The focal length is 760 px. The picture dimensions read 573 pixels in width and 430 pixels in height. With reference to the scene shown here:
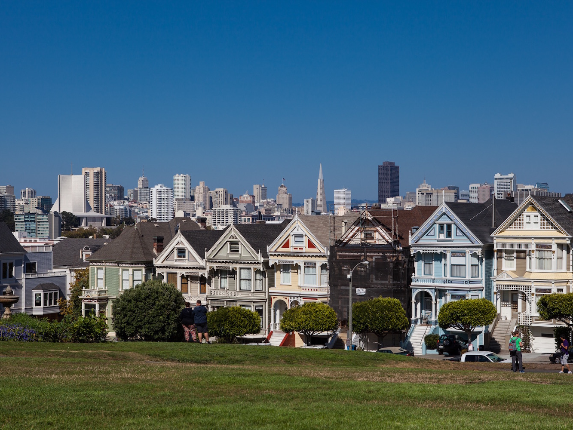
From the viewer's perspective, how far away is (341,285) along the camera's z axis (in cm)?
5582

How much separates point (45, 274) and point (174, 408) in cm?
5638

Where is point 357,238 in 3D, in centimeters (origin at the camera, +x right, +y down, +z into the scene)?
(547, 183, 5833)

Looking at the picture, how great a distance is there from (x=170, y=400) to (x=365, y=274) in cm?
3656

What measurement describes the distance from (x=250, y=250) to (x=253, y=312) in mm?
5925

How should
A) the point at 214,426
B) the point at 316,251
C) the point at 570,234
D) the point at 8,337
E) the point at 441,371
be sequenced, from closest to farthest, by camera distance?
the point at 214,426 → the point at 441,371 → the point at 8,337 → the point at 570,234 → the point at 316,251

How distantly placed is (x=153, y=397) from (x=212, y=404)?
190cm

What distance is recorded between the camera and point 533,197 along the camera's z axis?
51.1 metres

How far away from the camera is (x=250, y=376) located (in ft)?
83.6

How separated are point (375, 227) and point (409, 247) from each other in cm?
293

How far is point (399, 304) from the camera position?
52346mm

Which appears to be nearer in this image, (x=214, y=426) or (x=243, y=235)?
(x=214, y=426)

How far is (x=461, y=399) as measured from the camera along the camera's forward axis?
70.8 feet

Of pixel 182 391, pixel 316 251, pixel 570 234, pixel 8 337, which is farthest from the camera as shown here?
pixel 316 251

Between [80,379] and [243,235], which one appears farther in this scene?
[243,235]

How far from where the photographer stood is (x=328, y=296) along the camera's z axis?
57.9m

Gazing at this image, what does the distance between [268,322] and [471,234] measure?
18078 millimetres

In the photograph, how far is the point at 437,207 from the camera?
2268 inches

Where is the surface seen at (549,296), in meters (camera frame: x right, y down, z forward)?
(16.61, 5.18, 48.17)

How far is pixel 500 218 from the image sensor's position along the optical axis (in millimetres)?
55756

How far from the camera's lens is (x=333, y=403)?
20480 mm

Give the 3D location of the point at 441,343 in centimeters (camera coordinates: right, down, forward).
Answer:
(1013, 840, 4980)

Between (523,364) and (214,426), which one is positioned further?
(523,364)
